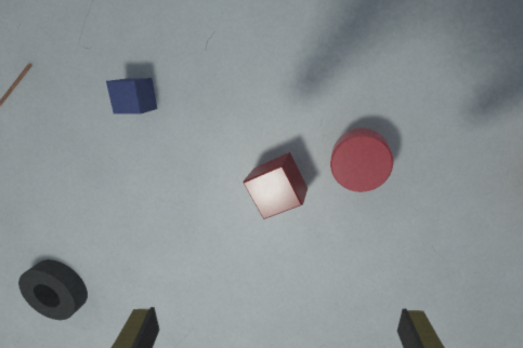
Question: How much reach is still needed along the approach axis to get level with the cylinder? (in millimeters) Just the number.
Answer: 114

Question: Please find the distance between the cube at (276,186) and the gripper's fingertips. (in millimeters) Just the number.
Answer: 112

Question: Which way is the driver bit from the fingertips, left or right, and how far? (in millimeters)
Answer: left: 220

